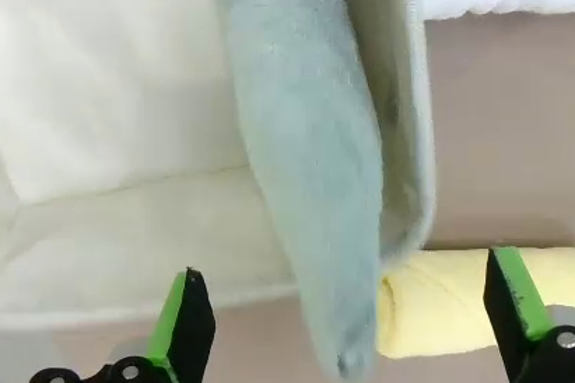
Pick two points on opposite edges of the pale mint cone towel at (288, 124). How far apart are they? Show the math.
Real size ~ 5.8 cm
Endpoints: (243, 137), (373, 102)
Apparent size = sqrt((373 - 243)**2 + (137 - 102)**2) = 135 px
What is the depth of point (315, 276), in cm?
17.7
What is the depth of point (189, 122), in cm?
33.7
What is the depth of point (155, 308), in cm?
23.3
